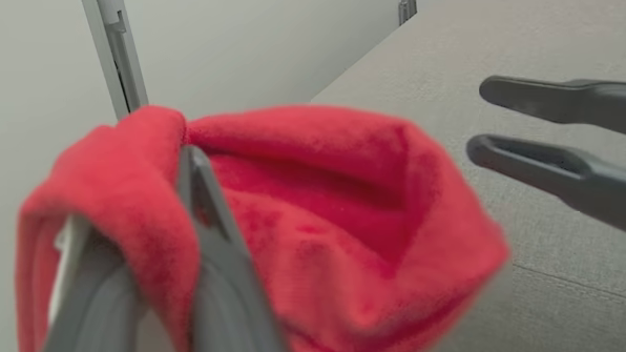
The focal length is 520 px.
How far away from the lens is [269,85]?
1098 mm

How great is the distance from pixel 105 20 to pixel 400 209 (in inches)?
27.64

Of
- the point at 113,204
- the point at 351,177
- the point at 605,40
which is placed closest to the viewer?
the point at 113,204

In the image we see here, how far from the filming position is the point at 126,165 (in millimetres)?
79

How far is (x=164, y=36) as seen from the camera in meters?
0.80

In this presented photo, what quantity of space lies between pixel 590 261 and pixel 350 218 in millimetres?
391

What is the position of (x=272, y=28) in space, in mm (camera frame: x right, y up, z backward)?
(-79, 306, -1061)

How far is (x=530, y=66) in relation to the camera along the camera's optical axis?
0.69m

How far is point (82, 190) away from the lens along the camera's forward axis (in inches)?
2.96

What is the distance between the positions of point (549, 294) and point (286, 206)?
392 millimetres

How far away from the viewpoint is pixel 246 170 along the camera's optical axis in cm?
10.7

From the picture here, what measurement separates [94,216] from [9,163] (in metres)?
0.64

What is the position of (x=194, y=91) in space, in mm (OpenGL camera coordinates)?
(-205, 150, -893)

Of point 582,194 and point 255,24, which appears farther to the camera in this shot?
point 255,24

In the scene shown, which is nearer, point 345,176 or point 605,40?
point 345,176

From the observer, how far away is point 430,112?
61.8 cm

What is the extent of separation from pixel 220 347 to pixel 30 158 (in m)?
0.67

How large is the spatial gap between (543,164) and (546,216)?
326mm

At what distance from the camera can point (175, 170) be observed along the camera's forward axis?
9.0cm

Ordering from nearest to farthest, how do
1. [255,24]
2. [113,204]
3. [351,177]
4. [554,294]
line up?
1. [113,204]
2. [351,177]
3. [554,294]
4. [255,24]

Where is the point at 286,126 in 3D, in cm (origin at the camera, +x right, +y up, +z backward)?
(-0.5, 1.0, -10.5)

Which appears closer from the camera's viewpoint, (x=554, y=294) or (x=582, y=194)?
(x=582, y=194)

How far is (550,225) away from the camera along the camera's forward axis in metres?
0.46
